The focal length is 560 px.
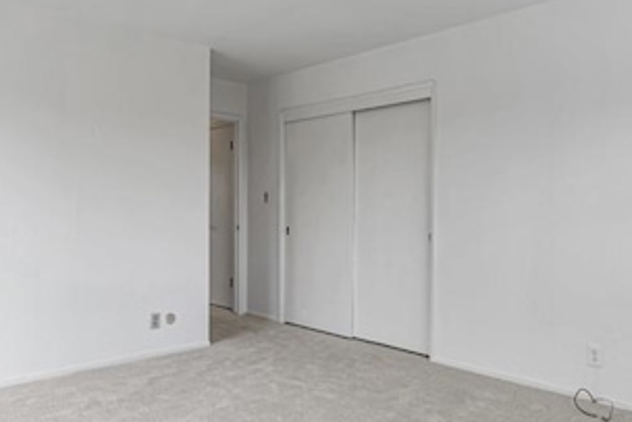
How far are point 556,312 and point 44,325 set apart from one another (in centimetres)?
338

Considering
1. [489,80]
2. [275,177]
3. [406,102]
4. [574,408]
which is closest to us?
[574,408]

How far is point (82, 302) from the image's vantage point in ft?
13.7

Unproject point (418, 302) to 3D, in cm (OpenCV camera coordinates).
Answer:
(84, 73, 444)

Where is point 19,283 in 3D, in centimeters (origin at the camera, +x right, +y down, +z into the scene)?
(-191, 47, 393)

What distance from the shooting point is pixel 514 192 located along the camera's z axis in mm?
3673

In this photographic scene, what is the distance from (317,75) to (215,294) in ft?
9.59

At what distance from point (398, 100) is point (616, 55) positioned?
5.73 feet

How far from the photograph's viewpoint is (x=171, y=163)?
4577 mm

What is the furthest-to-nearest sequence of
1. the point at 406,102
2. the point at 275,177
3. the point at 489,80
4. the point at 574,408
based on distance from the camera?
the point at 275,177 → the point at 406,102 → the point at 489,80 → the point at 574,408

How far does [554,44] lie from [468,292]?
1.77 meters

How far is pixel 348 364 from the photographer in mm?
4189

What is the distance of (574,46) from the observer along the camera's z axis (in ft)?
11.0

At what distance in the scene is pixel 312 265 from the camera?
17.7ft

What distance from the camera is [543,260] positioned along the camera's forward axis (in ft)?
11.5

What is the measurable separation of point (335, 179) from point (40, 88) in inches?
94.0

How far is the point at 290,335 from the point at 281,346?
1.26 ft

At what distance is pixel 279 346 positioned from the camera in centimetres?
477

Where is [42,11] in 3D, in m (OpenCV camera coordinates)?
(-1.80, -1.34, 3.96)

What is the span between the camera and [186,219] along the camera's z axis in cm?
467

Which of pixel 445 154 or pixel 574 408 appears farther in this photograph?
pixel 445 154

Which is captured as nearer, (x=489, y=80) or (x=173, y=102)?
(x=489, y=80)

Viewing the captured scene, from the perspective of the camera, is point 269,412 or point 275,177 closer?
point 269,412
